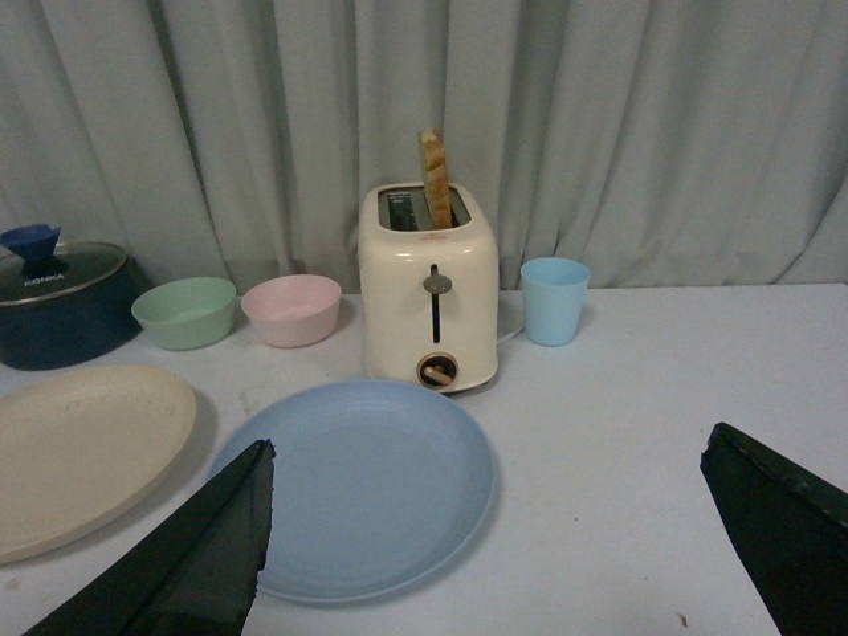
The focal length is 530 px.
1. If you counted objects on each side of the photo's vertical midline, which side's count, left or right, would leave out the beige plate at pixel column 93, row 437?
right
2. If arms enter from the left and right edges of the photo and the nearer arm always does the grasp, should the left arm take the beige plate at pixel column 93, row 437?
yes
